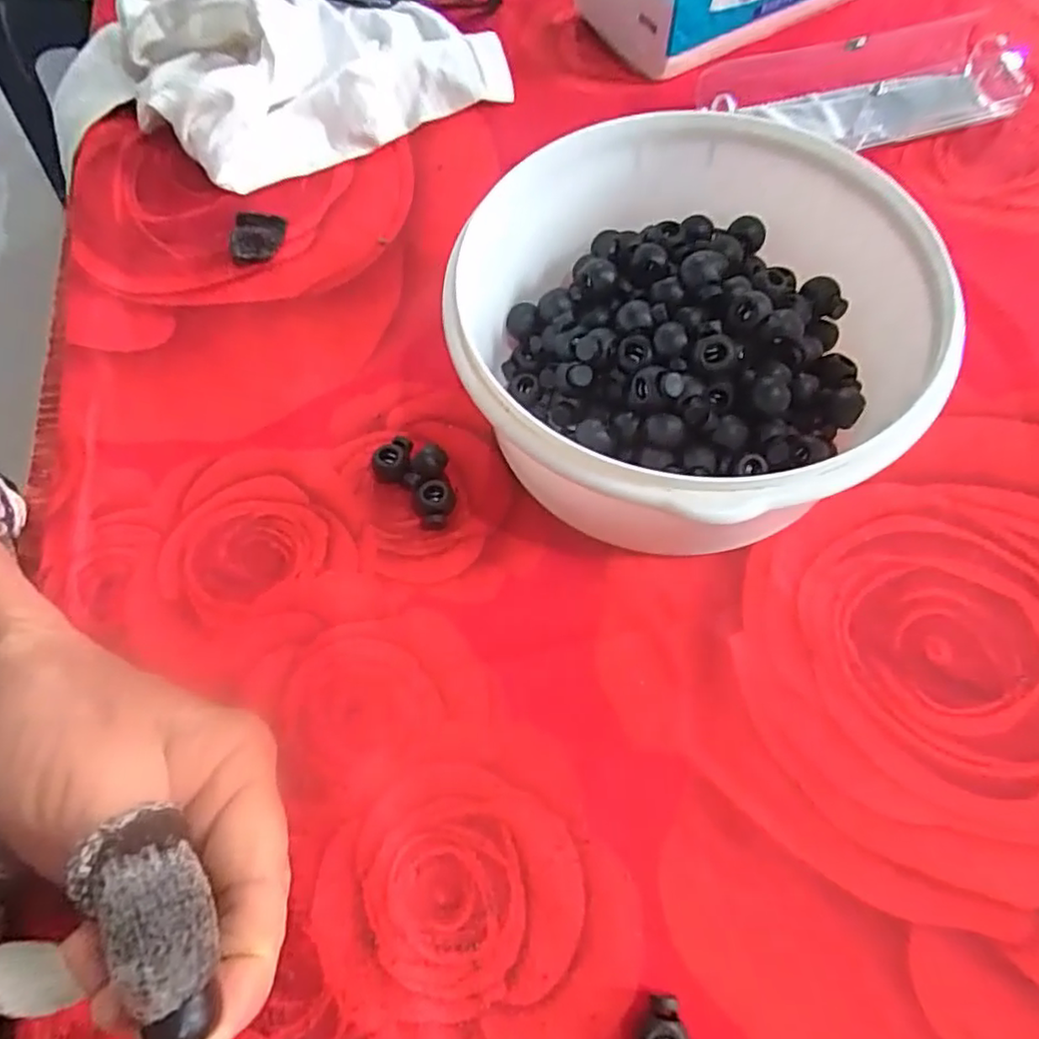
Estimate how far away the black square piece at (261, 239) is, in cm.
32.8
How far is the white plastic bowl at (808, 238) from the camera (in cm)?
24.9
